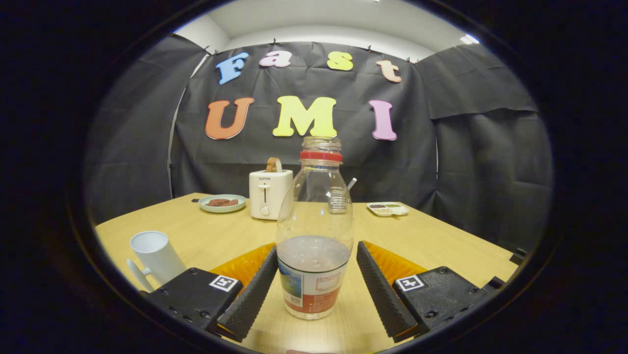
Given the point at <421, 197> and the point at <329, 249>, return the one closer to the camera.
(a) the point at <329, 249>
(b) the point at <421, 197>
(a) the point at <329, 249>

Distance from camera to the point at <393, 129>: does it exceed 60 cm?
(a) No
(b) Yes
(b) Yes

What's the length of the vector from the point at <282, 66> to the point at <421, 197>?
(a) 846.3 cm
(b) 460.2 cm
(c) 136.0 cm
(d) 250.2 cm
(c) 136.0 cm

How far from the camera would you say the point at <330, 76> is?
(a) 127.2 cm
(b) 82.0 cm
(b) 82.0 cm

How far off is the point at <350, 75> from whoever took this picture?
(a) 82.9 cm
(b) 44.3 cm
(a) 82.9 cm

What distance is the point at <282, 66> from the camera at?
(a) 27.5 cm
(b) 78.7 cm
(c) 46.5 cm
(b) 78.7 cm

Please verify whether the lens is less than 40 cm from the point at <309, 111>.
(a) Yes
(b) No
(b) No

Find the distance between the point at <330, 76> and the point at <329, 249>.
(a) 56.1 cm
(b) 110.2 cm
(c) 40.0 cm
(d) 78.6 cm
(b) 110.2 cm

